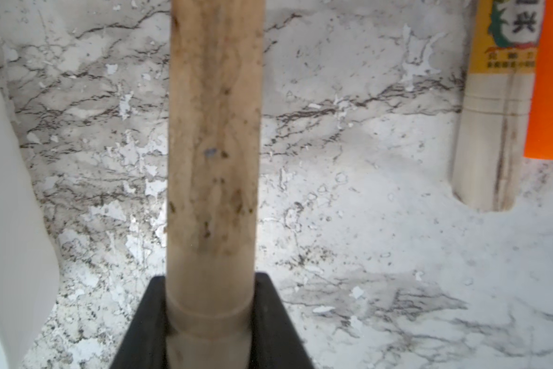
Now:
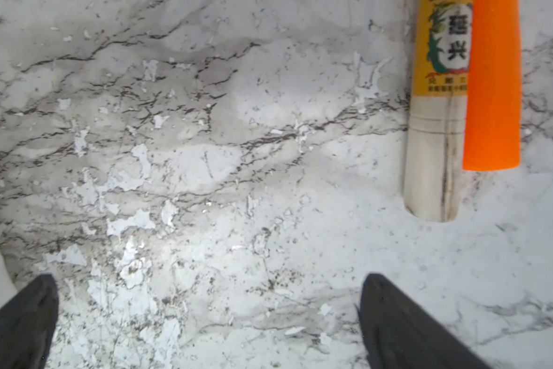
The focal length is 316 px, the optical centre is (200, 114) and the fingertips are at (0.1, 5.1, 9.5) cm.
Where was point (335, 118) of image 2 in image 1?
[379, 95]
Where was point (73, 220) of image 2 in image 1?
[116, 178]
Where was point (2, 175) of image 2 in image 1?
[56, 131]
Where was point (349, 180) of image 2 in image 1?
[391, 161]
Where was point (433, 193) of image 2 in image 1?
[485, 179]
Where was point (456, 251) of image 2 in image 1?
[513, 249]
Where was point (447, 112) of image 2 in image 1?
[507, 91]
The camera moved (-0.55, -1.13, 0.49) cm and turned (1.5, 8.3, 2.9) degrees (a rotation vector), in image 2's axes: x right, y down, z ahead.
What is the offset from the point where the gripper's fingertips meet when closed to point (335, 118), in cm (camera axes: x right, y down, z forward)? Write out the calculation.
Match in image 1: (379, 95)
Lens distortion: small
Corrected for the turn = (379, 95) rotated by (-1.5, -8.3, -2.9) degrees = (322, 97)
Disparity in y = 97 - 118 = -21 px
Pixels from centre = 97 - 114 = -17 px
Depth = (focal length * move down - pixels from centre * move ahead) / disparity = (316 * (-1.13) - (-17) * 0.49) / (-21) = (-357.08 - (-8.33)) / (-21) = -348.75 / (-21) = 16.6 cm
Right of the camera = (x - centre x) * depth / focal length = (335 - 200) * 16.6 / 316 = 7.1 cm
Down from the camera = (y - centre y) * depth / focal length = (118 - 114) * 16.6 / 316 = 0.2 cm
From the fingertips = (right, down, depth) - fingertips = (7.1, 0.2, 16.6) - (0.1, 5.1, 9.5) = (7.0, -4.9, 7.1) cm
If I closed now, would that point be between the fingertips? no
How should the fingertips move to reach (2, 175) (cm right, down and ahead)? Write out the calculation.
Match in image 1: (56, 131)
Lens distortion: small, but non-square pixels can throw off triangulation
Depth: about 17.2 cm
Right of the camera: about -10.8 cm
Down from the camera: about 3.1 cm
From the fingertips = (right, down, depth) - fingertips = (-10.8, 3.1, 17.2) - (0.1, 5.1, 9.5) = (-10.9, -2.0, 7.7) cm
If I closed now, would that point be between the fingertips? no
